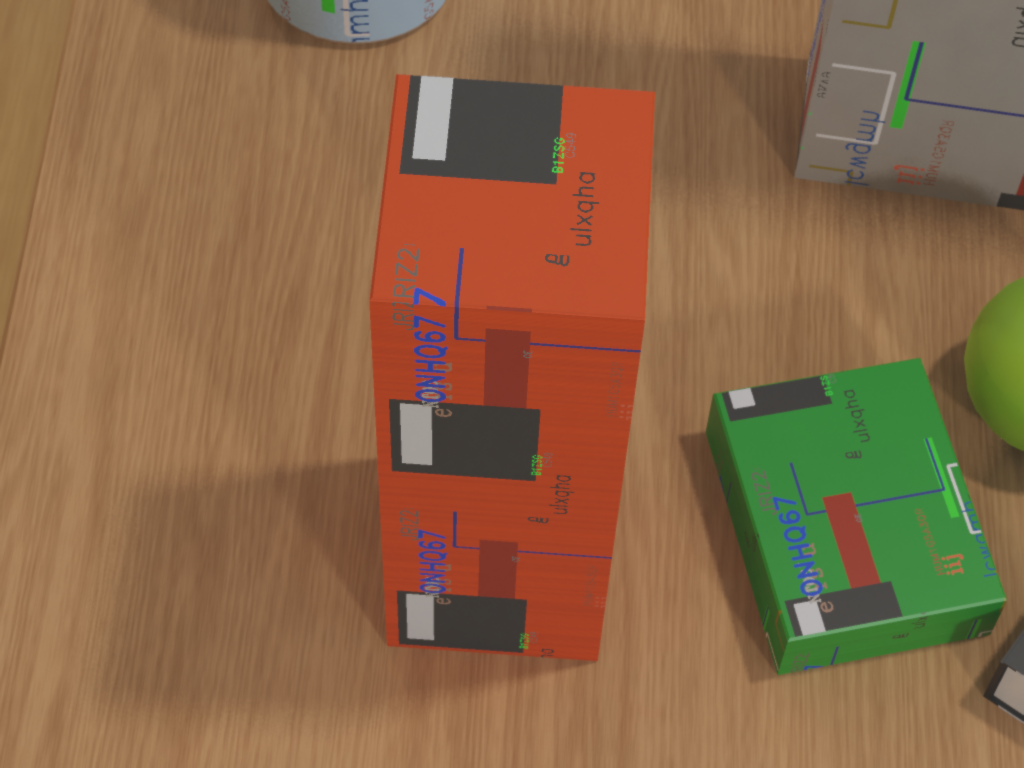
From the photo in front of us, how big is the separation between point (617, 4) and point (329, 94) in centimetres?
11.4

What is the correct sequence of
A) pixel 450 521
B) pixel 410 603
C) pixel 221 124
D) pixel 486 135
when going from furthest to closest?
pixel 221 124 → pixel 410 603 → pixel 450 521 → pixel 486 135

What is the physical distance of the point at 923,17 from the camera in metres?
0.73

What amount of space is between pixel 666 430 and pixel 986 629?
0.12 m

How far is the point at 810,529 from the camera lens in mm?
714

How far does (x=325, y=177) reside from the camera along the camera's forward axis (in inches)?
31.93

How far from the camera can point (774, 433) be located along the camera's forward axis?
0.73 metres

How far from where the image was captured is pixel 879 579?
70.5cm

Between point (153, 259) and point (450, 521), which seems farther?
point (153, 259)

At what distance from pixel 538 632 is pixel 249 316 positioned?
0.16 m

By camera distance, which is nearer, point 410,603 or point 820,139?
point 410,603

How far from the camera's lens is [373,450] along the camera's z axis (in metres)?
0.76

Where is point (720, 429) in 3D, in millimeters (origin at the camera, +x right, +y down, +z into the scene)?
(67, 15, 737)

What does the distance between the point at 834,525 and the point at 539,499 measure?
128mm

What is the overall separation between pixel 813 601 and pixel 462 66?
0.25m

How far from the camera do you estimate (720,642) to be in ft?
2.37

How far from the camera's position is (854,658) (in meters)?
0.72

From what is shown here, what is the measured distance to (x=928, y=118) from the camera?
2.544ft

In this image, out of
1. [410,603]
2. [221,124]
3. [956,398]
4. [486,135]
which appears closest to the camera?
[486,135]

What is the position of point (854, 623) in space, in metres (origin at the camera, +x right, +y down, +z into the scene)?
(0.104, 0.073, 0.698)

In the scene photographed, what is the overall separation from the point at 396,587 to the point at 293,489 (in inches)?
3.12

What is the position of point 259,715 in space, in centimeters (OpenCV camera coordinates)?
(-7.8, 10.2, 70.6)

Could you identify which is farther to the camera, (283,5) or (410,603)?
(283,5)
